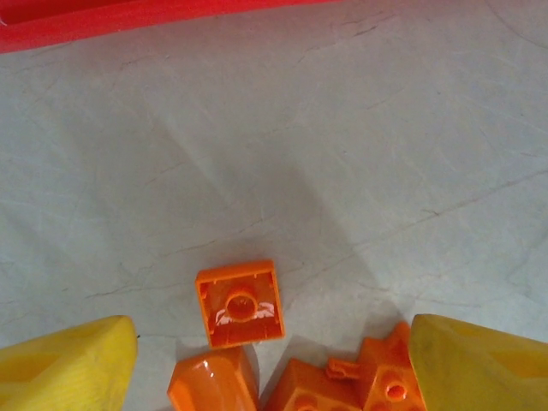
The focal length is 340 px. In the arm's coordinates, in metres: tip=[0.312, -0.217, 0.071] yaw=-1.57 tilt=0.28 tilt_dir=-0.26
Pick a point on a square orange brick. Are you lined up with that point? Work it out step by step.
Square orange brick: pixel (240, 302)
Going straight down, the gripper lands at: (263, 277)
Gap right in the image ≈ -0.009 m
Gap up in the image ≈ -0.012 m
Image right, in the arm's axes = (cos(yaw), sin(yaw)) = (cos(-1.57), sin(-1.57)) = (0.001, -1.000)
Image up, in the arm's axes = (-sin(yaw), cos(yaw)) = (1.000, 0.001)
Move = gap right × image right + gap up × image up = -0.009 × (0.001, -1.000) + (-0.012) × (1.000, 0.001) = (-0.012, 0.009) m
Goal = tip + move = (0.312, -0.217) + (-0.012, 0.009) = (0.300, -0.208) m
Distance to move = √((-0.012)² + 0.009²) = 0.015 m
Lined up (within 0.02 m)? 0.015 < 0.02, so yes
